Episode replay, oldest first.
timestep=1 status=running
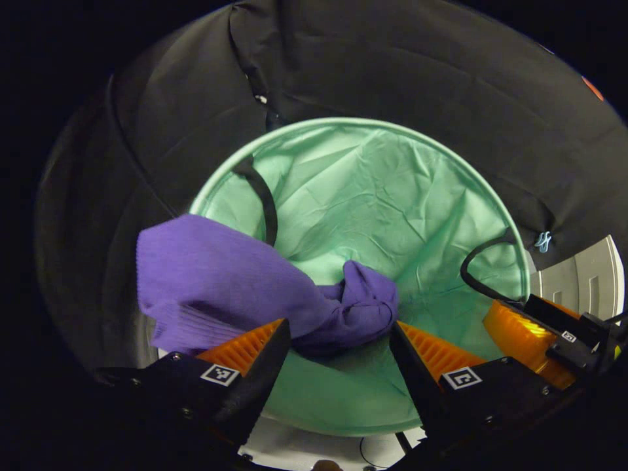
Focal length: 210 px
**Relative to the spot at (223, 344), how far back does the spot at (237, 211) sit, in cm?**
13.7 cm

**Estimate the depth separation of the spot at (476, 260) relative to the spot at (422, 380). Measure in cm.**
17.1 cm

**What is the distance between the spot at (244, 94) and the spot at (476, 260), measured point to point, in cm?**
89.5 cm

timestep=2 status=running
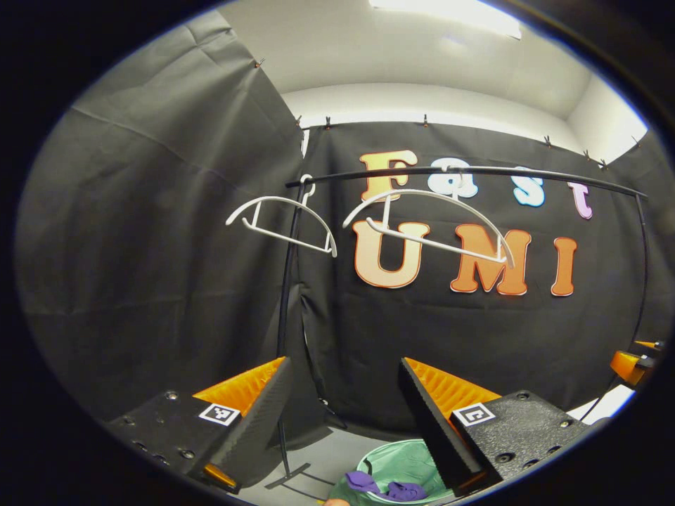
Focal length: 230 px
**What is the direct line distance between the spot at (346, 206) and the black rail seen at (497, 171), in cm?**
72.7 cm

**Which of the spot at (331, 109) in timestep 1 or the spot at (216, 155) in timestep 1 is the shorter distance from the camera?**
the spot at (331, 109) in timestep 1

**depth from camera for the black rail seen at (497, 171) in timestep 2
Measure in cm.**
34.0 cm

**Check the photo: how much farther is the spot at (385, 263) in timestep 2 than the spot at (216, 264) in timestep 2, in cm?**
31.5 cm

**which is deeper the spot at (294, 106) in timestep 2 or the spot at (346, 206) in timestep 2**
the spot at (294, 106) in timestep 2

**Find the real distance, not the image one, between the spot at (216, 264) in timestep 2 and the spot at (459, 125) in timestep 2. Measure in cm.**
138.7 cm

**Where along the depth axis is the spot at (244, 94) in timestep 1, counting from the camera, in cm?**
58.6 cm

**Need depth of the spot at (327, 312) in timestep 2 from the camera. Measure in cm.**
96.0 cm

